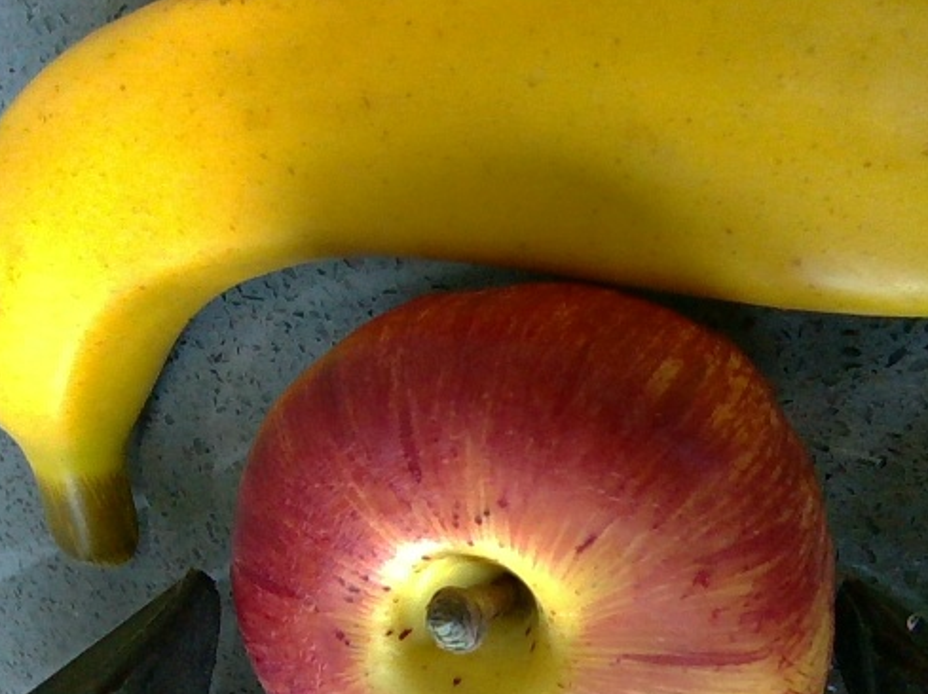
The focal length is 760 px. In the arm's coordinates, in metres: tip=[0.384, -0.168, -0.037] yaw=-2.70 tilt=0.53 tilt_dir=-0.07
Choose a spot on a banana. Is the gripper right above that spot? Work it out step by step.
Banana: pixel (832, 145)
Going straight down, the gripper lands at: (514, 600)
Error right in the image ≈ 0.031 m
Error up in the image ≈ 0.056 m
Image right, in the arm's axes = (cos(yaw), sin(yaw)) = (cos(-2.70), sin(-2.70)) = (-0.904, -0.427)
Image up, in the arm's axes = (-sin(yaw), cos(yaw)) = (0.427, -0.904)
Move = error right × image right + error up × image up = 0.031 × (-0.904, -0.427) + 0.056 × (0.427, -0.904) = (-0.004, -0.064) m
Goal = tip + move = (0.384, -0.168) + (-0.004, -0.064) = (0.380, -0.232) m
Distance to move = √((-0.004)² + (-0.064)²) = 0.064 m
Lined up (within 0.02 m)? 0.064 ≥ 0.02, so no
